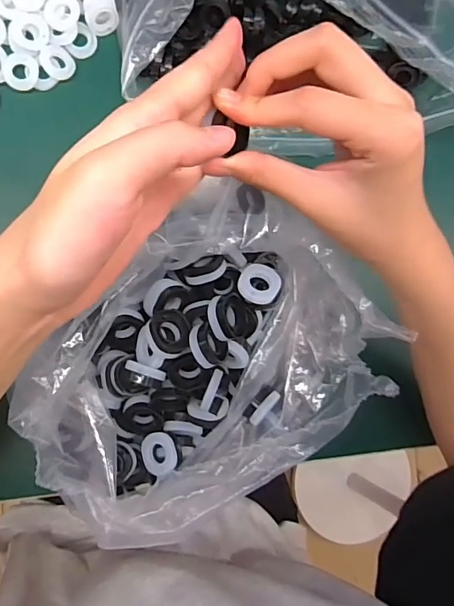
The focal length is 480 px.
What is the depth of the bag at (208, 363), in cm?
30.9
